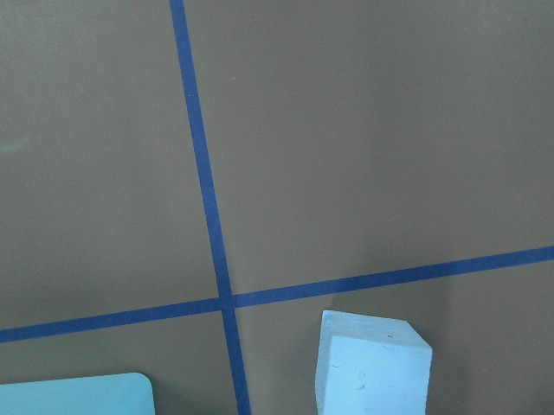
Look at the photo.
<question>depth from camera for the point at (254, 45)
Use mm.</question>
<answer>The estimated depth of the point at (254, 45) from the camera is 295 mm.</answer>
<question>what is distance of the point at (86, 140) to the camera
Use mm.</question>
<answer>From the viewpoint of this photo, the point at (86, 140) is 302 mm away.</answer>
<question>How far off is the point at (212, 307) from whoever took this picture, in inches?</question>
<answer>The point at (212, 307) lies at roughly 11.9 in from the camera.</answer>
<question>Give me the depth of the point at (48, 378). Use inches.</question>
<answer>The z-distance from the camera to the point at (48, 378) is 12.2 in.</answer>
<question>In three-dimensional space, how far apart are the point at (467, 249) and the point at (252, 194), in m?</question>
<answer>The segment joining the point at (467, 249) and the point at (252, 194) has a length of 0.163 m.</answer>
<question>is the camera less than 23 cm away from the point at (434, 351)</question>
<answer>nope</answer>
